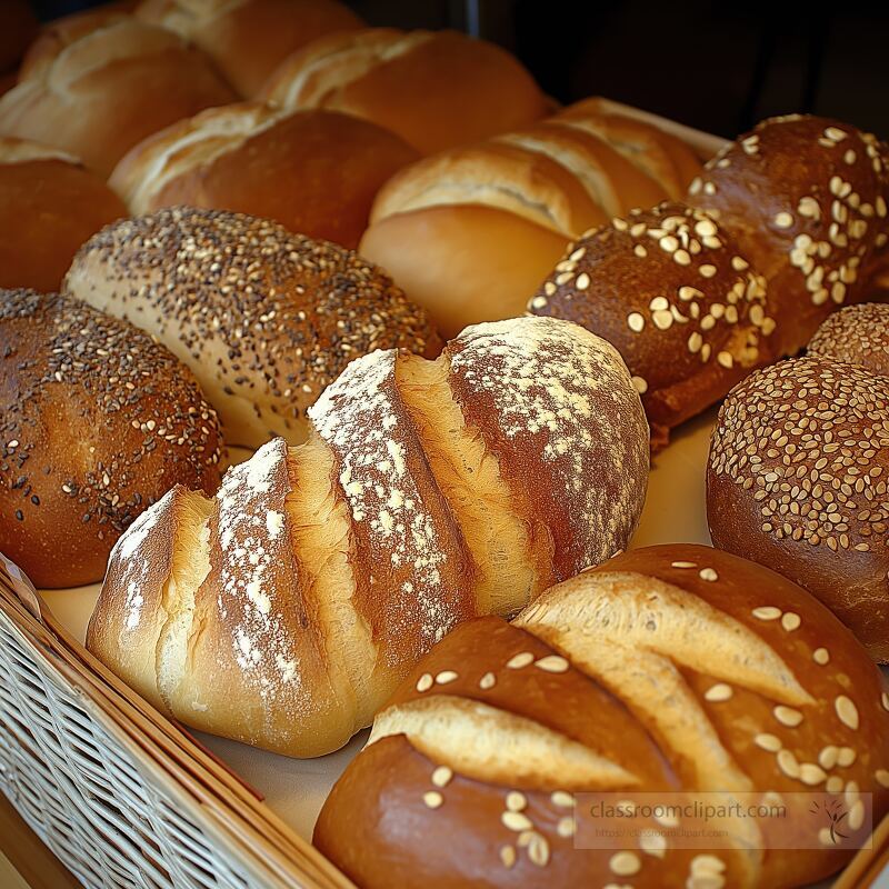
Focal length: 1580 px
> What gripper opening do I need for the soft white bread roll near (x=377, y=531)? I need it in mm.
About 75 mm
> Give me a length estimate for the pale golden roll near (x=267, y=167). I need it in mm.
About 105 mm
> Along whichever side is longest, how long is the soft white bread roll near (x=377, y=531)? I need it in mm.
About 146 mm
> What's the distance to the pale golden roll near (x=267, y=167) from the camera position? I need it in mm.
About 550 mm
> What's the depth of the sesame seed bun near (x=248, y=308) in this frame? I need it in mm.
About 474 mm
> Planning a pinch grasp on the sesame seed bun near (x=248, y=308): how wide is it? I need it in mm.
About 68 mm
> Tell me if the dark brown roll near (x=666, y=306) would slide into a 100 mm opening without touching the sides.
Yes
